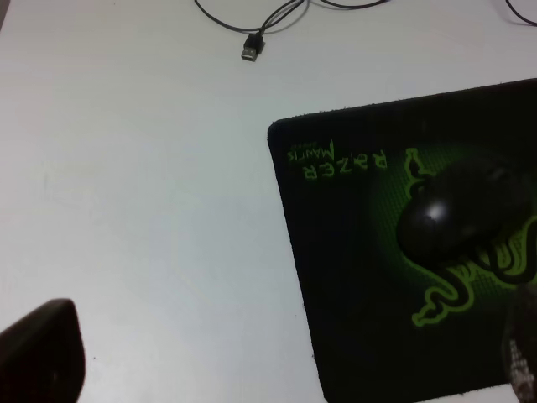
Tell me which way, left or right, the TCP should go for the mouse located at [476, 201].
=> right
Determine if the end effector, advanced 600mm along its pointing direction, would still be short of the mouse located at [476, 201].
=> no
